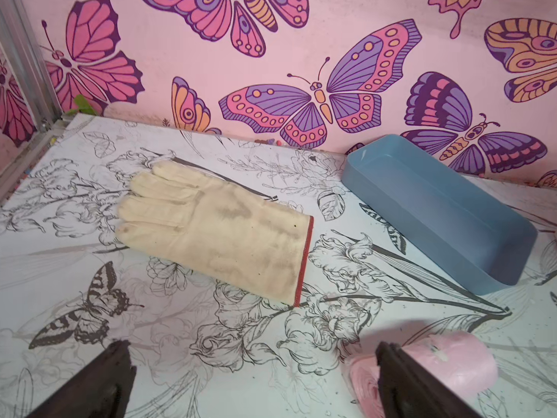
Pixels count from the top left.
If you widened the canvas to add room next to the cream work glove on the side away from the pink roll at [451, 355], which edge would you extend, right or left? Answer: left
Is it wrong to say that the cream work glove sits left of the pink roll from the camera's point of view? Answer: no
Taking the top-left corner as the origin, which would have the minimum y pixel coordinate, the pink roll or the cream work glove? Answer: the cream work glove
